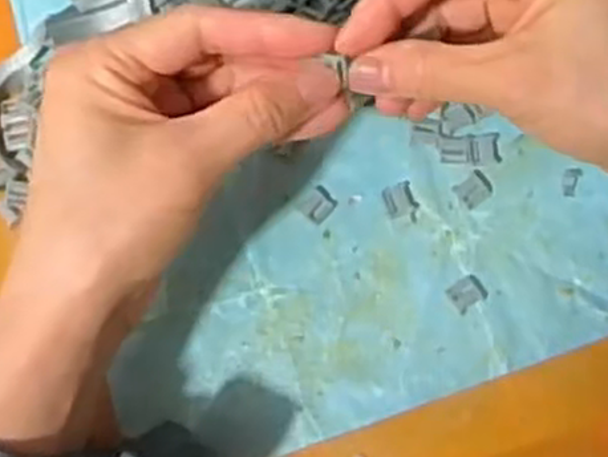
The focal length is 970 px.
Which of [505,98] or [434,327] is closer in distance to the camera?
[505,98]

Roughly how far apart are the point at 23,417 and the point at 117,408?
70 mm

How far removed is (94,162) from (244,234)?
96 mm

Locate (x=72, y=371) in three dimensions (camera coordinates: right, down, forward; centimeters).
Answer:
(-7.3, 4.6, 32.5)

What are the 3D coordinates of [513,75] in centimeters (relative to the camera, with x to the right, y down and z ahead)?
(6.7, -4.9, 30.7)

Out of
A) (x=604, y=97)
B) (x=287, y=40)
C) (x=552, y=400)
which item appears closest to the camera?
(x=604, y=97)

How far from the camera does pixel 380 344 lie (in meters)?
0.383

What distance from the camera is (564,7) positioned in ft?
0.983

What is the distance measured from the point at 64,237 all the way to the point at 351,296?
0.403 ft

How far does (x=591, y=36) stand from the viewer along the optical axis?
29.8 centimetres

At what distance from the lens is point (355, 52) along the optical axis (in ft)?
1.083

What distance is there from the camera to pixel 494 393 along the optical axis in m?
0.374

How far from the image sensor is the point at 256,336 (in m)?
0.391

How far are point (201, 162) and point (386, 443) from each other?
134mm

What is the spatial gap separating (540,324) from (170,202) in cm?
15.5

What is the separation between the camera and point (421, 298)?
0.385 metres

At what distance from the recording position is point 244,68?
0.359 metres

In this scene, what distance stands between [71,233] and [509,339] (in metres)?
0.171

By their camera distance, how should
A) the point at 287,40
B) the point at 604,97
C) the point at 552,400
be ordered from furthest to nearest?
the point at 552,400
the point at 287,40
the point at 604,97

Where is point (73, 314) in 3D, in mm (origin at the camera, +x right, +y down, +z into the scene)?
(-71, 27, 316)

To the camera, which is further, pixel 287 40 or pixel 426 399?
pixel 426 399

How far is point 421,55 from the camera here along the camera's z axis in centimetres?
32.4

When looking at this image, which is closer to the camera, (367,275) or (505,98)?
(505,98)
